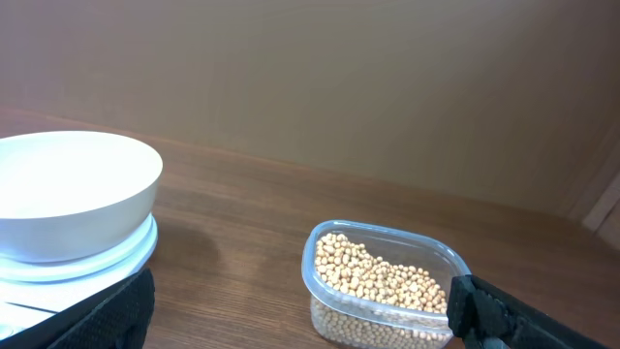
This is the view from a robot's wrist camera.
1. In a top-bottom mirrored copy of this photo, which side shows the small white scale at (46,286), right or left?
left
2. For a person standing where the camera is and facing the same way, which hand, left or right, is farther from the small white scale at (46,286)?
right
